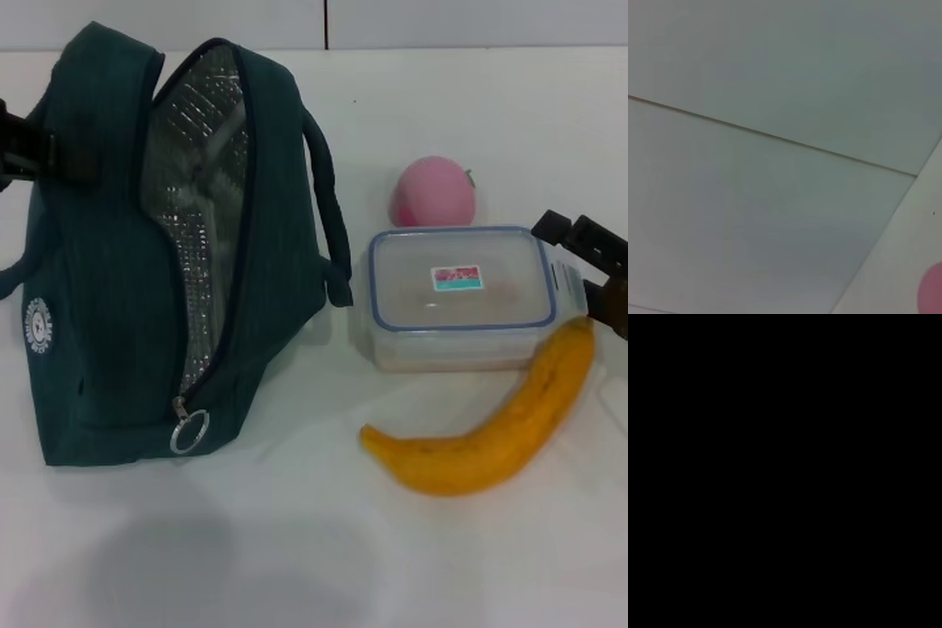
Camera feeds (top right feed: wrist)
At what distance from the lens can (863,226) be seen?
57.6 centimetres

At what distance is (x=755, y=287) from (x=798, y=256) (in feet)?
0.299

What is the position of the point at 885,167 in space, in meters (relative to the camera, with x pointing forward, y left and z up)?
(0.511, -0.107, -0.011)

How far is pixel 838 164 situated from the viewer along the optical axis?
0.513m

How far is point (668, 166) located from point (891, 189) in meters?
0.244

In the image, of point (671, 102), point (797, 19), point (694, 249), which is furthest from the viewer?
point (694, 249)

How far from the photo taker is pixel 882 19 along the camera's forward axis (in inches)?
15.77

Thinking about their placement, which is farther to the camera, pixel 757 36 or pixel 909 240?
pixel 909 240

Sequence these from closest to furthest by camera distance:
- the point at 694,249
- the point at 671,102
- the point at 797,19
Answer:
the point at 797,19
the point at 671,102
the point at 694,249

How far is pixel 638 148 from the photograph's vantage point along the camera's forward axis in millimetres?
520

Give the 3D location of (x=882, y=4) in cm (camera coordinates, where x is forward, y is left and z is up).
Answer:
(39.2, -7.9, 12.4)

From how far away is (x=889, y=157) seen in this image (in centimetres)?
50.1

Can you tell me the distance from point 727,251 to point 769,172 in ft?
0.497

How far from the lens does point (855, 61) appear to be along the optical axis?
42.9 cm

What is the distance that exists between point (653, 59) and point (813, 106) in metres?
0.150

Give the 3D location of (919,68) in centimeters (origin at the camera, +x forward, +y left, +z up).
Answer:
(42.8, -12.1, 7.9)

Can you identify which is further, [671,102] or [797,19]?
[671,102]

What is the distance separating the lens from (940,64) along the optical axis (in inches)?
16.68

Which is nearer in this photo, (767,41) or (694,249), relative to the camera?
(767,41)

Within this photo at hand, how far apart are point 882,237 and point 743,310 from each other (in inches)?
9.83

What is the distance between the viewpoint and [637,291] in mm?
696

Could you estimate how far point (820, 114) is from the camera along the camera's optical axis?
47.1 cm

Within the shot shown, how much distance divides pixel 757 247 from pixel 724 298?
125mm
